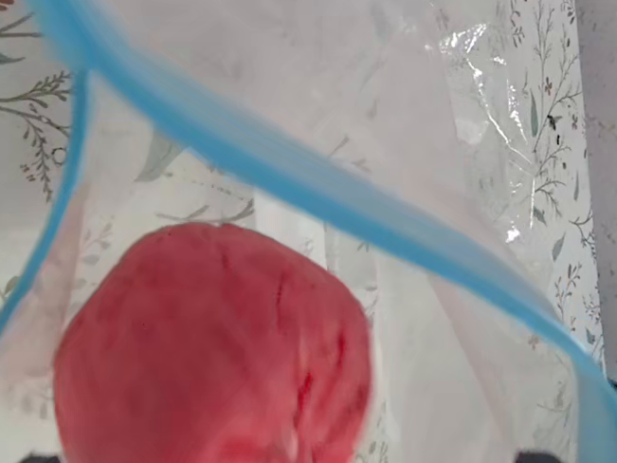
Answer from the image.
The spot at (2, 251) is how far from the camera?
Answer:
20.2 cm
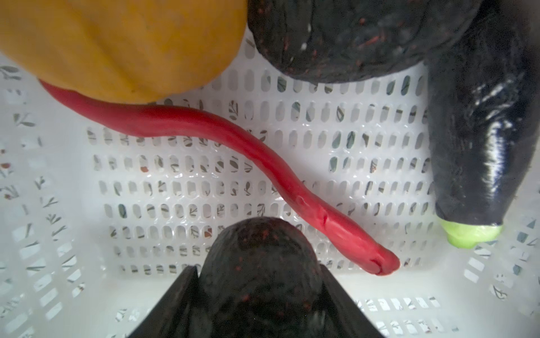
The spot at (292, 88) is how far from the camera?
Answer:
11.4 cm
